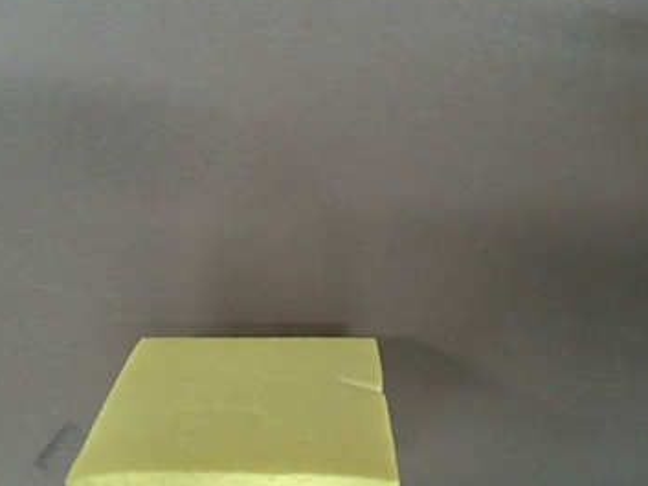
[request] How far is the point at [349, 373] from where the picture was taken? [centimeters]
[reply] Roughly 16.3 cm
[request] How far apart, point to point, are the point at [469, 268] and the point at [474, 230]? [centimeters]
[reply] Roughly 1.1 cm
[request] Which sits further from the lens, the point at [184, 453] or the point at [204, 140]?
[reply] The point at [204, 140]
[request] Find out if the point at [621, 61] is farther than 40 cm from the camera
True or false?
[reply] False
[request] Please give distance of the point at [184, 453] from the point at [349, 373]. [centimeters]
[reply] Roughly 4.7 cm
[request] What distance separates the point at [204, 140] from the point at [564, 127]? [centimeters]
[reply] Roughly 9.2 cm
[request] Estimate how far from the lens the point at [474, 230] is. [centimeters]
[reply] Roughly 19.0 cm
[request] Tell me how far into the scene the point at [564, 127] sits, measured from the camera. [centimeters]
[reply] Roughly 18.3 cm
